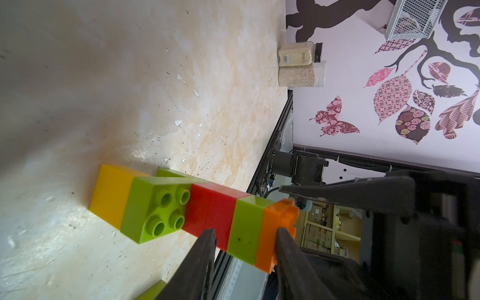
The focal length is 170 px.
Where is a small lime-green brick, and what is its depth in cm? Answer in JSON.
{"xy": [245, 229], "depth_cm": 10.3}
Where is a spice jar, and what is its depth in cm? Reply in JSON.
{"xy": [297, 53], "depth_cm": 42.9}
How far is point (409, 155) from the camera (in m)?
0.649
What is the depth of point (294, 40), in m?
0.559
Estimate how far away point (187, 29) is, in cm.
17.2
